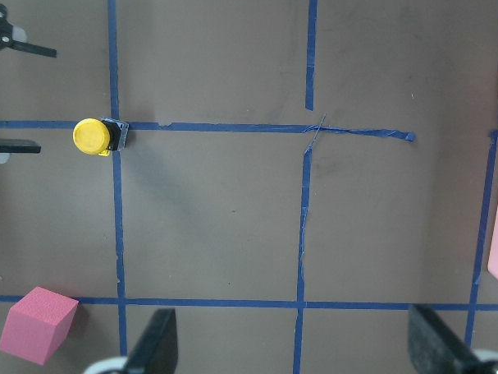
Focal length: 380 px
Q: Before grasping the pink cube at (x=38, y=322), what lateral and vertical alignment move is needed? (in centimetres) Roughly is fine.
A: left 28 centimeters, down 15 centimeters
Q: How far must you still advance to be level with the pink cube at (x=38, y=322)? (in centimetres) Roughly is fine.
A: 28 centimeters
